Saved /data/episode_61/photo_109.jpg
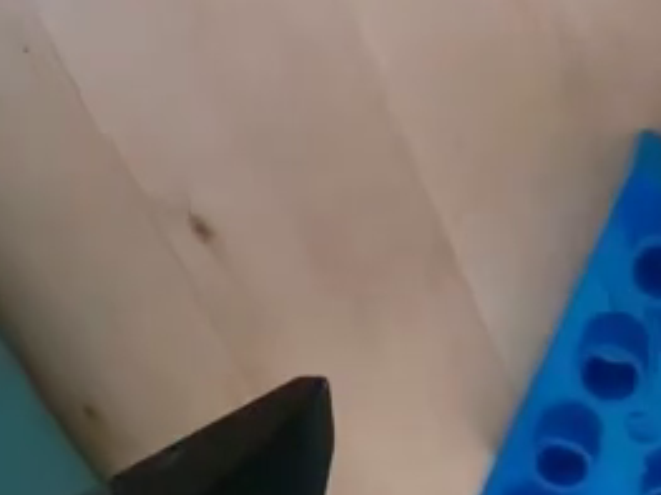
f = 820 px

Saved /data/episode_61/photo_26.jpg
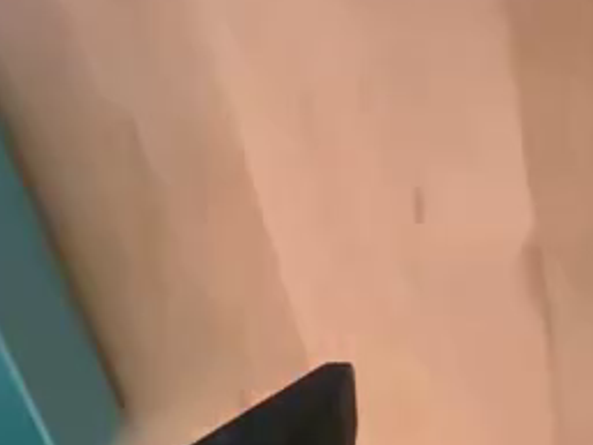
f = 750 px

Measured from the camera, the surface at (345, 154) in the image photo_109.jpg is 131 mm away.
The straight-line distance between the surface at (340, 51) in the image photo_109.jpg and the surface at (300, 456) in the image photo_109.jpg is 61 mm.
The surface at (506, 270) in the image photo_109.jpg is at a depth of 128 mm.
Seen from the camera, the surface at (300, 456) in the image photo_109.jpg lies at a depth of 96 mm.
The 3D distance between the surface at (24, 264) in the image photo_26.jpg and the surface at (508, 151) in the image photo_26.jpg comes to 168 mm.
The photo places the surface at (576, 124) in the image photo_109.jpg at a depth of 114 mm.
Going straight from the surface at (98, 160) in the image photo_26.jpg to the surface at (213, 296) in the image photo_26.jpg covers 63 mm.
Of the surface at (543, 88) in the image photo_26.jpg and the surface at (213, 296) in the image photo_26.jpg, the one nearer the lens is the surface at (543, 88) in the image photo_26.jpg.
